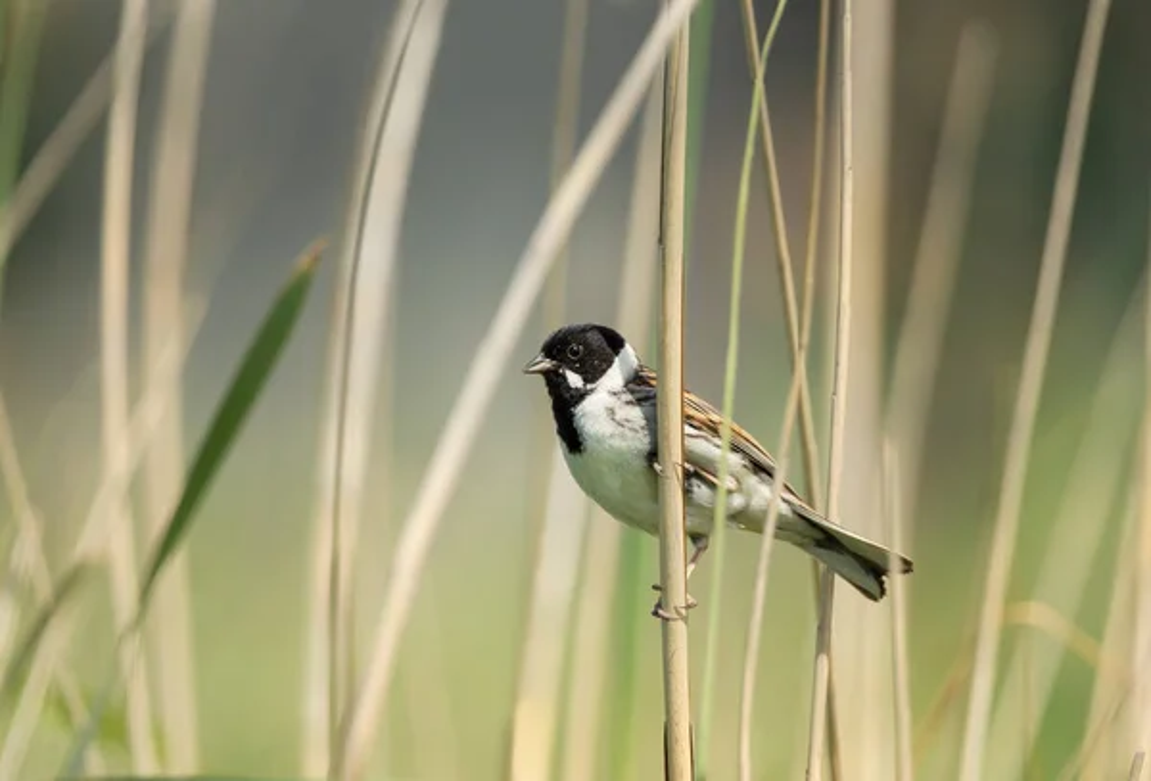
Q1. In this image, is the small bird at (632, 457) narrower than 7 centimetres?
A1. yes

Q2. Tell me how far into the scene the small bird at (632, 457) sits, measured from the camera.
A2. 76.7 centimetres

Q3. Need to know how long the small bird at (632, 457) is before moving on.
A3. 13.5 centimetres

